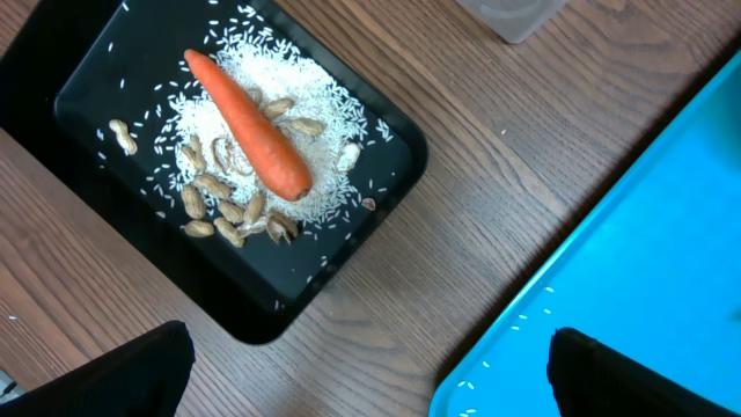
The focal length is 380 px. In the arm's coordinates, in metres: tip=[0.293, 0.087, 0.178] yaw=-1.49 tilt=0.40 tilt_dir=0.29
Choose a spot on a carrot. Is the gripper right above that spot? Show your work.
Carrot: pixel (281, 169)
Spot straight below the gripper: (392, 241)
Offset right in the image ≈ -0.069 m
Offset up in the image ≈ 0.050 m
Image right, in the arm's axes = (cos(yaw), sin(yaw)) = (cos(-1.49), sin(-1.49)) = (0.081, -0.997)
Image up, in the arm's axes = (-sin(yaw), cos(yaw)) = (0.997, 0.081)
Move = offset right × image right + offset up × image up = -0.069 × (0.081, -0.997) + 0.050 × (0.997, 0.081) = (0.044, 0.073) m
New position = tip + move = (0.293, 0.087) + (0.044, 0.073) = (0.337, 0.160) m
Distance to move = √(0.044² + 0.073²) = 0.085 m
Lined up (within 0.02 m)? 0.085 ≥ 0.02, so no
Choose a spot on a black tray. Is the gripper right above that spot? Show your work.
Black tray: pixel (63, 97)
Spot straight below the gripper: (392, 241)
Offset right in the image ≈ -0.256 m
Offset up in the image ≈ 0.105 m
Image right, in the arm's axes = (cos(yaw), sin(yaw)) = (cos(-1.49), sin(-1.49)) = (0.081, -0.997)
Image up, in the arm's axes = (-sin(yaw), cos(yaw)) = (0.997, 0.081)
Move = offset right × image right + offset up × image up = -0.256 × (0.081, -0.997) + 0.105 × (0.997, 0.081) = (0.084, 0.264) m
New position = tip + move = (0.293, 0.087) + (0.084, 0.264) = (0.377, 0.351) m
Distance to move = √(0.084² + 0.264²) = 0.277 m
Lined up (within 0.02 m)? 0.277 ≥ 0.02, so no
